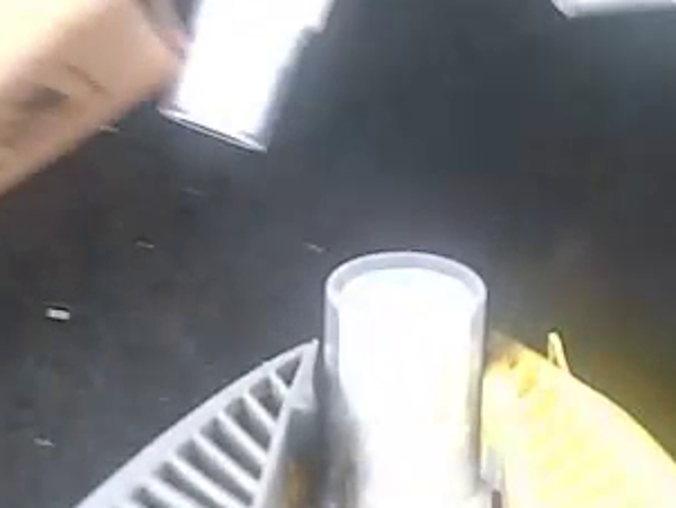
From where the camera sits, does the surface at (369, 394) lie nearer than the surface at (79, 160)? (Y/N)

Y

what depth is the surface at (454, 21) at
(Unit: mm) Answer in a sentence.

The depth is 208 mm.

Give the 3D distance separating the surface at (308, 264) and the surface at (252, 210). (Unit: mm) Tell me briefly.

About 15 mm, straight-line.

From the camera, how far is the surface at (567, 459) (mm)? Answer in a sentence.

I'd say 107 mm.

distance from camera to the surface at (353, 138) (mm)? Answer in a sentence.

I'd say 206 mm.

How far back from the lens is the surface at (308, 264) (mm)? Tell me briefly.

203 mm or so.

